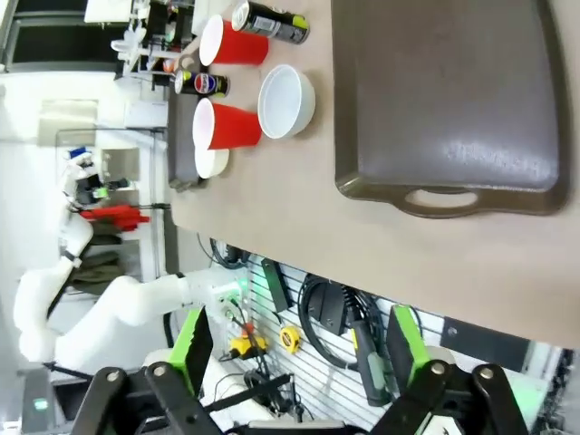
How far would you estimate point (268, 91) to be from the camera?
0.509 m

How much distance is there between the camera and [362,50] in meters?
0.388

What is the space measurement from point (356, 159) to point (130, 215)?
13.718 ft

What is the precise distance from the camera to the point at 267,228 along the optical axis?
2.022 feet

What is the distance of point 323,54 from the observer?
0.451 meters

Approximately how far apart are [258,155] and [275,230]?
0.151 meters

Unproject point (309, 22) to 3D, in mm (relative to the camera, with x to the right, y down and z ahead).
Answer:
(24, -329, 467)

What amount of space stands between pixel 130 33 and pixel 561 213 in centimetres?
388.2

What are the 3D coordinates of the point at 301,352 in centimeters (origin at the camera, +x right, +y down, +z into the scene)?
(1.8, 32.9, 80.7)

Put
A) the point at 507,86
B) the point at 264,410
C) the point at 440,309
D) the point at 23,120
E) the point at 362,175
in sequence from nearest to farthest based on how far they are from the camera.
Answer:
1. the point at 507,86
2. the point at 440,309
3. the point at 362,175
4. the point at 264,410
5. the point at 23,120

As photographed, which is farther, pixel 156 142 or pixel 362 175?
pixel 156 142

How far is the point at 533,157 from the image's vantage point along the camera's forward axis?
0.242 meters

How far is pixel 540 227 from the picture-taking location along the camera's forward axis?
245 mm

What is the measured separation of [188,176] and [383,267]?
67.0 cm

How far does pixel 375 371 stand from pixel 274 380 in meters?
0.248

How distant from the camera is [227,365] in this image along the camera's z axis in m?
1.135

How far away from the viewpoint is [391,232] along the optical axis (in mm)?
391

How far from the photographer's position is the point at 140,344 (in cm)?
385.3

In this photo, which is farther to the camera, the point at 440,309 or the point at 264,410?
the point at 264,410

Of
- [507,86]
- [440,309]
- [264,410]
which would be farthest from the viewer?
[264,410]

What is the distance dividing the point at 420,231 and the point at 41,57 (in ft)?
18.021

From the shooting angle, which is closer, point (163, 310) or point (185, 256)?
point (163, 310)

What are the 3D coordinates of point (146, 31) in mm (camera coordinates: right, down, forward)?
(-1581, -2061, 2842)
